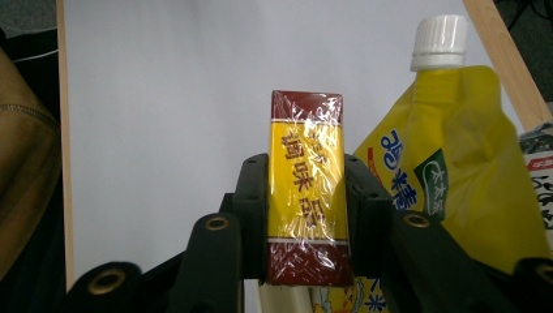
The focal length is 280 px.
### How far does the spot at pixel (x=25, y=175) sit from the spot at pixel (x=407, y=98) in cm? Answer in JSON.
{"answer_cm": 36.8}

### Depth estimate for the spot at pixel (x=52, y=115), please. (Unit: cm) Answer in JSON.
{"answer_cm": 33.1}

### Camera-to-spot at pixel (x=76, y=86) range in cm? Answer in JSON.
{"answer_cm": 29.4}

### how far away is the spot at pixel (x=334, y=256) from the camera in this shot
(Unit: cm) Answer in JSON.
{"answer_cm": 8.4}

